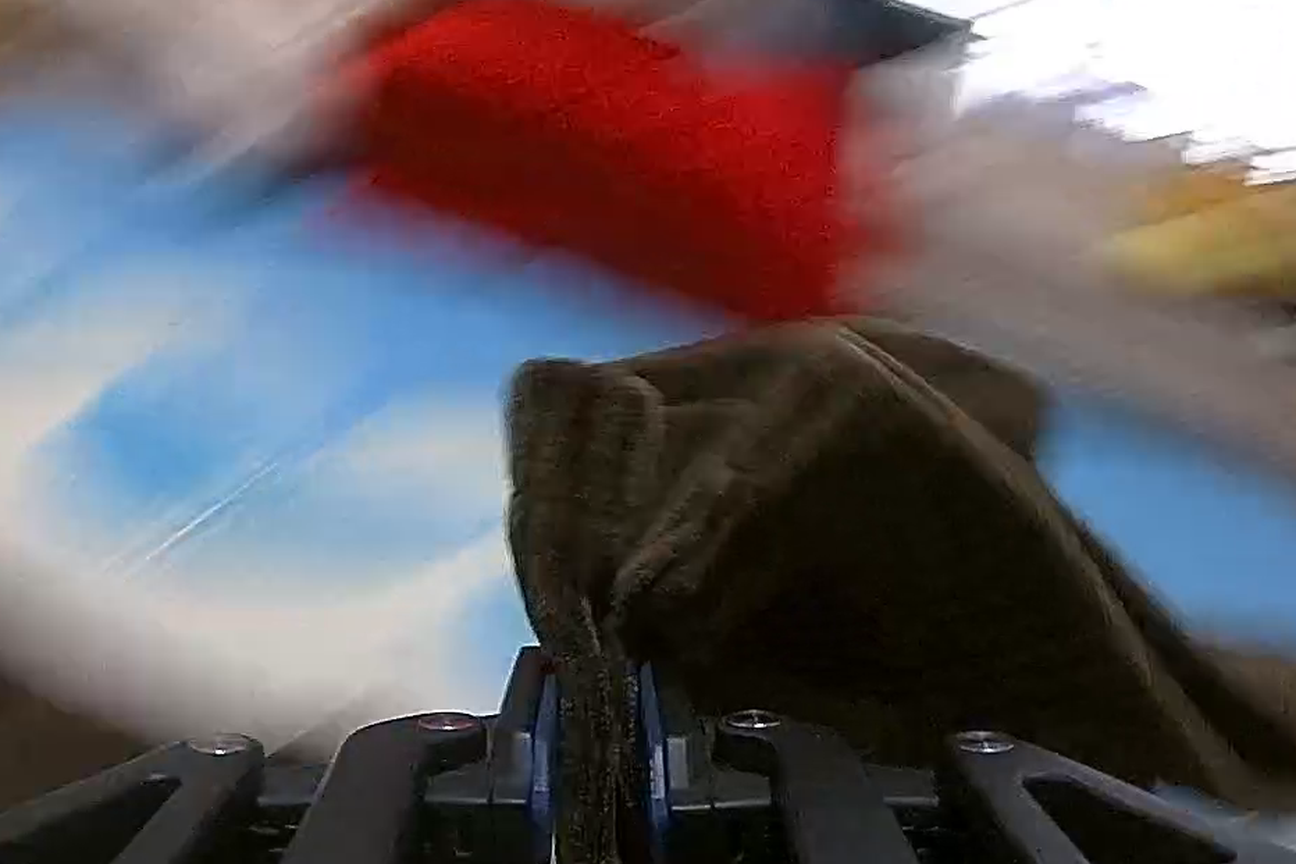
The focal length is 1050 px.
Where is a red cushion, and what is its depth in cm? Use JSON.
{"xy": [540, 120], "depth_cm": 111.7}
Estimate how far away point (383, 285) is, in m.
1.177
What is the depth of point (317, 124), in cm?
122.4
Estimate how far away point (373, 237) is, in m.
1.270
